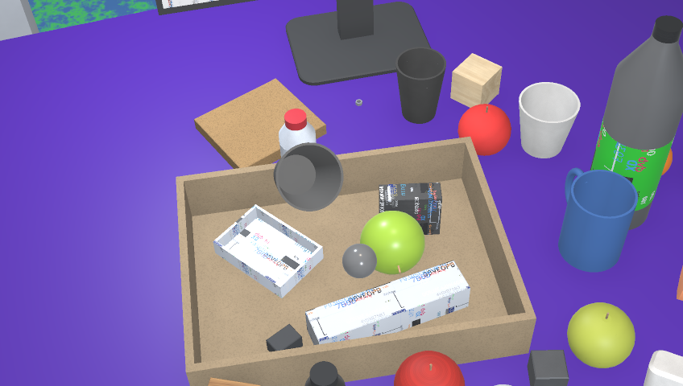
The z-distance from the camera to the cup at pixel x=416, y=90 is 1300 mm.
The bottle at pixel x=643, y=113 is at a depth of 1055 mm.
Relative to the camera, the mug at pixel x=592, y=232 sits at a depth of 1112 mm.
